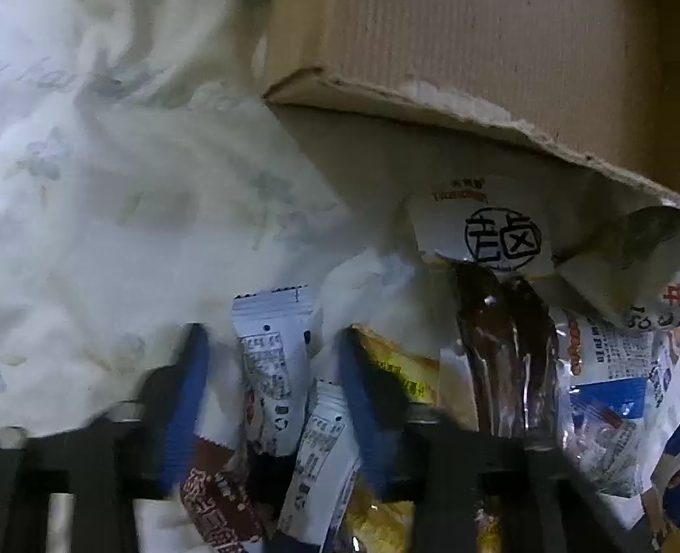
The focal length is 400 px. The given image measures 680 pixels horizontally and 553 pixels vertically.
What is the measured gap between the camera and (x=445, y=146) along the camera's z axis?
154 millimetres

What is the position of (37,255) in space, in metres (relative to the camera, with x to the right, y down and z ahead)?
(-0.104, -0.005, 0.109)

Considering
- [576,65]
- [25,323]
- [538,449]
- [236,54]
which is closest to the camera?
[538,449]

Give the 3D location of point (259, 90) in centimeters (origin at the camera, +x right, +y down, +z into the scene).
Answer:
(-2.8, -6.8, 13.2)

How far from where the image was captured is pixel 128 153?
11.8 centimetres

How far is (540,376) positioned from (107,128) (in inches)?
7.11

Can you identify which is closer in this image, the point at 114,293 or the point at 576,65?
the point at 114,293

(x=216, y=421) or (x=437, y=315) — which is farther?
(x=437, y=315)

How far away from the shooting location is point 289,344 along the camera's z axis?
0.407 ft

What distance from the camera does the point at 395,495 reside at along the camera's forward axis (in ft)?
0.24

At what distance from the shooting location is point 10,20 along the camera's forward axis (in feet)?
0.32

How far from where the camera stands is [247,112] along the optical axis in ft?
0.43

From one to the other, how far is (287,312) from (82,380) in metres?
0.08

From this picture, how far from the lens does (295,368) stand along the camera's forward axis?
0.404 feet

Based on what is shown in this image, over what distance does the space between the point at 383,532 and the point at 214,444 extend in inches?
2.58

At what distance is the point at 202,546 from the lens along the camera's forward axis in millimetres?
127

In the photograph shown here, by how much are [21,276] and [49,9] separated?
0.374ft

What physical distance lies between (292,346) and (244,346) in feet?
0.05

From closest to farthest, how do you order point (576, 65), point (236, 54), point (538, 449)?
point (538, 449), point (236, 54), point (576, 65)

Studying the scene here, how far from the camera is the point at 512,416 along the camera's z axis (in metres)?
0.12

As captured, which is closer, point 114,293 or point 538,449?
point 538,449

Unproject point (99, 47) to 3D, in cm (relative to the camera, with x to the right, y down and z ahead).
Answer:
(-9.0, -8.8, 11.3)

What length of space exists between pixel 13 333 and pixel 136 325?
50 millimetres
